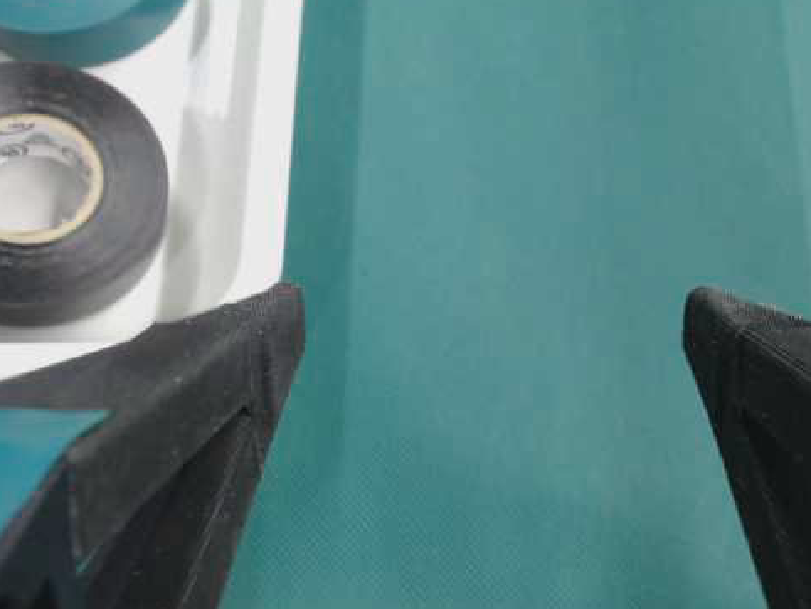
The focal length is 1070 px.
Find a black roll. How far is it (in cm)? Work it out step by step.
Position in the image: (26, 280)
Endpoints: (54, 64), (54, 322)
Size in the image = 322 - 64 = 258 px
Physical size: about 7.1 cm
Depth = focal length * physical size / size in the image = 1070 * 7.1 / 258 = 29.4 cm
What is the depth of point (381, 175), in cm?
31.3
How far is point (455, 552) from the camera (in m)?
0.27
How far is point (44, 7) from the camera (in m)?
0.31
